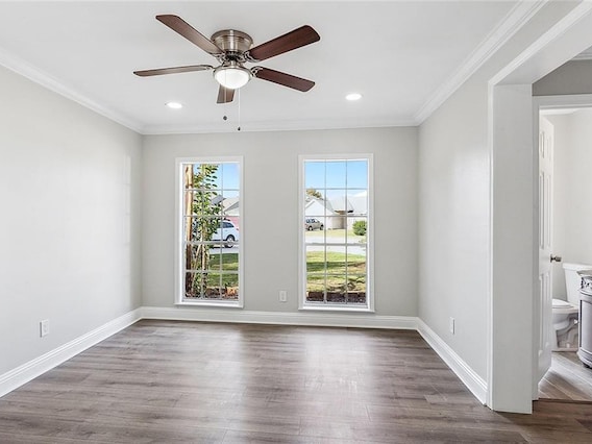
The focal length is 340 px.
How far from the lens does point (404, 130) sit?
4.25m

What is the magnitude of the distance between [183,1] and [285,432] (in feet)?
8.66

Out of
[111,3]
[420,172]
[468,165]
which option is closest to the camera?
[111,3]

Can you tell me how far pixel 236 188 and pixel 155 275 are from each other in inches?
63.2

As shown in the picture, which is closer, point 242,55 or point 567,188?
point 242,55

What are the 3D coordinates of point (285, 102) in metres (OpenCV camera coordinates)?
(-0.12, -1.27, 3.60)

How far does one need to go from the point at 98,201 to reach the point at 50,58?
151cm

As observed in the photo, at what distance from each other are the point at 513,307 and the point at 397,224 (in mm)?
1984

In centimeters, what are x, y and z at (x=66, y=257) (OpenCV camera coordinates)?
(-220, 34, 315)

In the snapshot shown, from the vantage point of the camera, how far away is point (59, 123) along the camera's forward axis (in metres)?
3.08

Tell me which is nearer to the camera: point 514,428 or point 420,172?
point 514,428

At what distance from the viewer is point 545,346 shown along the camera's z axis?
288 cm

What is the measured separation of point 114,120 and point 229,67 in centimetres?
239

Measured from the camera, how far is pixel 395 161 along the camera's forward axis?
4261mm

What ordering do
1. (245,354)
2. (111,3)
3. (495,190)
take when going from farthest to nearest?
1. (245,354)
2. (495,190)
3. (111,3)

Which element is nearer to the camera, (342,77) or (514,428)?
(514,428)

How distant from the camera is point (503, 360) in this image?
239 centimetres

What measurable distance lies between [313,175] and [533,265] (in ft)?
8.81

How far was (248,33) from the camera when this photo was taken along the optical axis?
2.23 metres

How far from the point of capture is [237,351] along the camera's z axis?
3.40 m

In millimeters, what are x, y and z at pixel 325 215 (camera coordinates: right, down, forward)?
(385, -89, 4494)

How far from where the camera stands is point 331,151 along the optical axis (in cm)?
432

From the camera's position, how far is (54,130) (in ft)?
9.88
